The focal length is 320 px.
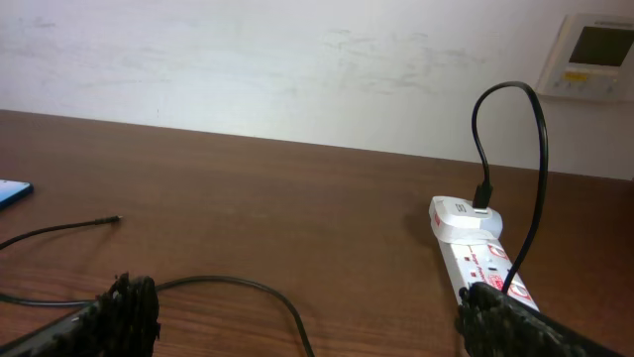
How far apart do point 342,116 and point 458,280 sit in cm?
36.0

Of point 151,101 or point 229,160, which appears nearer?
point 229,160

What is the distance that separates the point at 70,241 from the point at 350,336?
1.023 feet

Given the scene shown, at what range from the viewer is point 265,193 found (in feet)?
1.518

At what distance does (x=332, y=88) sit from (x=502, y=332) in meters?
0.532

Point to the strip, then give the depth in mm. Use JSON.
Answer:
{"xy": [479, 260], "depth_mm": 334}

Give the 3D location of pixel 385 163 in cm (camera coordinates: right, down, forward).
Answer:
(13.1, -2.6, 58.6)

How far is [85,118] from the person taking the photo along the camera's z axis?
0.655m

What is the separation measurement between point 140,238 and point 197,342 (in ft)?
0.516

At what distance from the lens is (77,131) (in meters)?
0.603

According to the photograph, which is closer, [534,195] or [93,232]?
[93,232]

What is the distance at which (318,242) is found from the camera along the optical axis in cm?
37.9

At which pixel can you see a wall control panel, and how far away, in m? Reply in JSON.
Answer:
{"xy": [592, 55], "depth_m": 0.479}

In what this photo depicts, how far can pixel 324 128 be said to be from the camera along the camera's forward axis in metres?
0.612

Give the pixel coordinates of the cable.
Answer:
[247,283]

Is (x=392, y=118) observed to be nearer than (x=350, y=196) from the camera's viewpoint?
No

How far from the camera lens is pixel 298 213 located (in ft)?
1.401

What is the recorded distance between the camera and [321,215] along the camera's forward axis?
427mm

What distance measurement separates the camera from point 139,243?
13.92 inches

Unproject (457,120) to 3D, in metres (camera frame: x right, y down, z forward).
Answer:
(0.256, -0.101, 0.573)
